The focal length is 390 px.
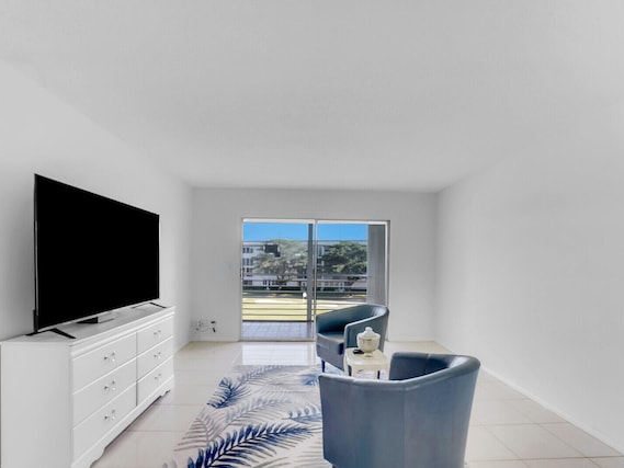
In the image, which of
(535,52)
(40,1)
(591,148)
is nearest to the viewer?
(40,1)

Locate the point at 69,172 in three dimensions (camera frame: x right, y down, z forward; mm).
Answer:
(-1850, -469, 2945)

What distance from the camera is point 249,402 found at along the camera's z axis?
11.9ft

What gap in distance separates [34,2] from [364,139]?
103 inches

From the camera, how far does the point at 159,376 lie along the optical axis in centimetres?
358

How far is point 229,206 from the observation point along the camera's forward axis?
6.27 metres

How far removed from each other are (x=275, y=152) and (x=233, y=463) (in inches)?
113

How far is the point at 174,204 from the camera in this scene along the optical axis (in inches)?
211

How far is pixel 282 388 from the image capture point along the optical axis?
4.03 m

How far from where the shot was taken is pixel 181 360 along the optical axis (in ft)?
16.5

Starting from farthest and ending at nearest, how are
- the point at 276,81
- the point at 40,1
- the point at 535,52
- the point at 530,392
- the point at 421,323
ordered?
the point at 421,323
the point at 530,392
the point at 276,81
the point at 535,52
the point at 40,1

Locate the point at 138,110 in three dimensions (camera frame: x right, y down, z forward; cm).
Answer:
(-134, -96, 297)

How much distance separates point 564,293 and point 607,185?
97cm

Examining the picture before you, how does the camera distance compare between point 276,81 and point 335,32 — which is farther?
point 276,81

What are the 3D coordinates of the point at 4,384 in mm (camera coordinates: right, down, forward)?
(-1757, 860, 2206)

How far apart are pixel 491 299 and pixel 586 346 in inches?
59.1

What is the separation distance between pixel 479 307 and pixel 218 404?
10.8 ft

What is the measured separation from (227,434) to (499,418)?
90.9 inches

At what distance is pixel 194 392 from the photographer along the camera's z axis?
3.88m

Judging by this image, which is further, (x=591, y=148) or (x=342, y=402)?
(x=591, y=148)

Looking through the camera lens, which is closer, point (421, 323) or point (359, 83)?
point (359, 83)

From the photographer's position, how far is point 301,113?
304 centimetres

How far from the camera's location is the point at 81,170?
3103 mm
